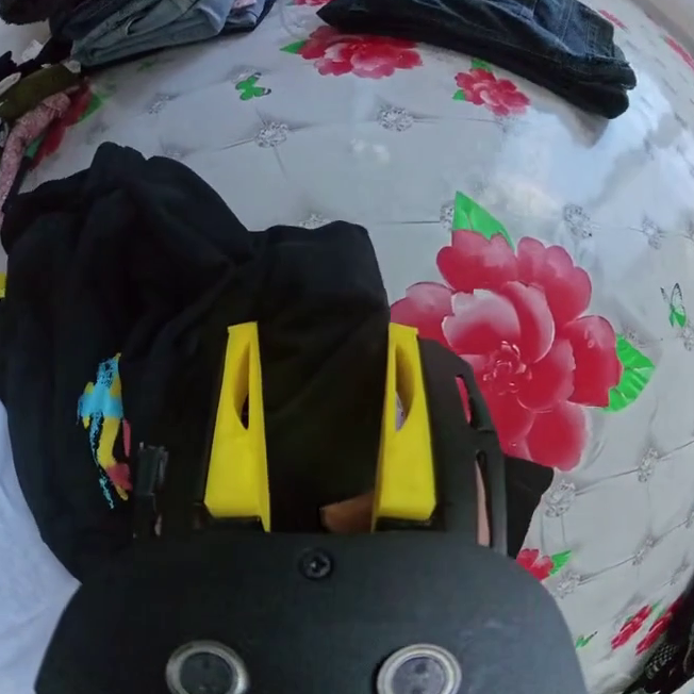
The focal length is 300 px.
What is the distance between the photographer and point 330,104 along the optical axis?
22.3 cm

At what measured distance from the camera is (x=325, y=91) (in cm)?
22.5

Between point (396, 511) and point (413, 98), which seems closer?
point (396, 511)

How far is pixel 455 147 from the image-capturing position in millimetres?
214

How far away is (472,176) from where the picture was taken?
8.31 inches

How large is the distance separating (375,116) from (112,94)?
40.0 cm

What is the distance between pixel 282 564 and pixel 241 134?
31.3cm

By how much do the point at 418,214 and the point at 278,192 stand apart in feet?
0.38

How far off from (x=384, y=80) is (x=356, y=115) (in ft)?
0.20

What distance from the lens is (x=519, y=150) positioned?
0.21 metres

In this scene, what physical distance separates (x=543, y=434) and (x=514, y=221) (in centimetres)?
16.1

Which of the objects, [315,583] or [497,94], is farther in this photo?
[497,94]

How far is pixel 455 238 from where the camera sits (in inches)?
8.21

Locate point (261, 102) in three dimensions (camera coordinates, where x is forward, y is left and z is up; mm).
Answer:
(228, 77, 244)

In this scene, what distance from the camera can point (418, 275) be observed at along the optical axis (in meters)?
0.21

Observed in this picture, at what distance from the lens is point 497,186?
0.21 meters

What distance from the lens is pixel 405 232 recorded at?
0.693 feet

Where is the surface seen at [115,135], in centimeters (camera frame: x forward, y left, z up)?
(23.8, 28.0, 26.5)

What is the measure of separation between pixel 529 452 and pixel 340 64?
0.39 meters

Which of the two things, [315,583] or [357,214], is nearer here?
[315,583]

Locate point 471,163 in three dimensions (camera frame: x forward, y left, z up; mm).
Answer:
(212, -109, 150)
